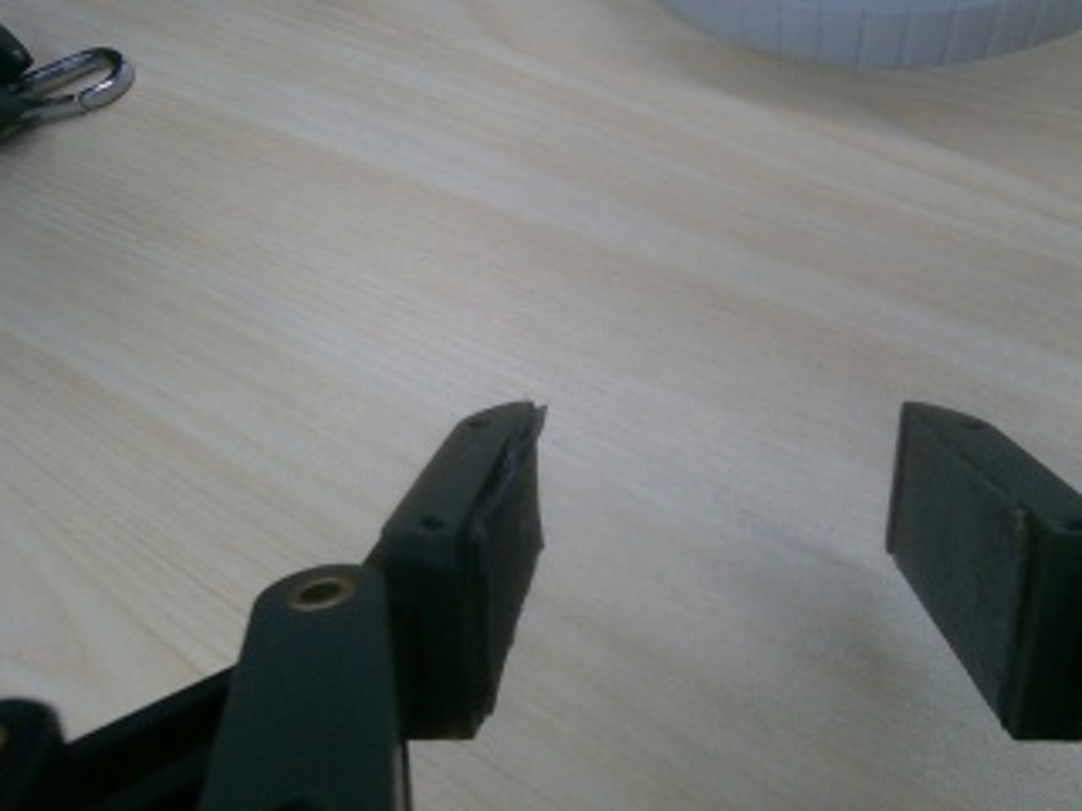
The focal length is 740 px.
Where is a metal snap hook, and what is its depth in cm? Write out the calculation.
Position in the image: (99, 59)
Edges: (28, 100), (131, 66)
Apparent size = sqrt((131 - 28)^2 + (100 - 66)^2) = 108 px
Actual size: about 3.2 cm
Distance = focal length * actual size / apparent size = 740 * 3.2 / 108 = 21.9 cm
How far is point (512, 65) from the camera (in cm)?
19.9
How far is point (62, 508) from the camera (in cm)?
16.2
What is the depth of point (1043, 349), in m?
0.143
